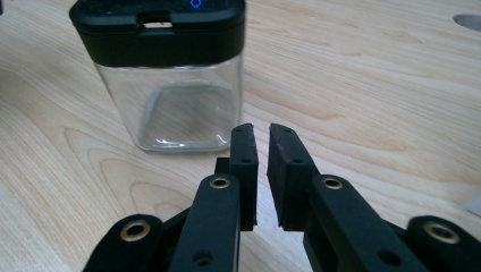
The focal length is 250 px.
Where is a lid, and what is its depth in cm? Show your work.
Pixel: (149, 33)
Opposite edges: (79, 33), (244, 33)
Size in the image = 244 - 79 = 165 px
True size: about 6.3 cm
Distance = focal length * true size / size in the image = 250 * 6.3 / 165 = 9.5 cm
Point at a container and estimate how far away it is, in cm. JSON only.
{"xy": [165, 44], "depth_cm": 9.6}
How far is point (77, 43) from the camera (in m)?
0.254
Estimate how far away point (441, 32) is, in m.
0.270
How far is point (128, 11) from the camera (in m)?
0.092
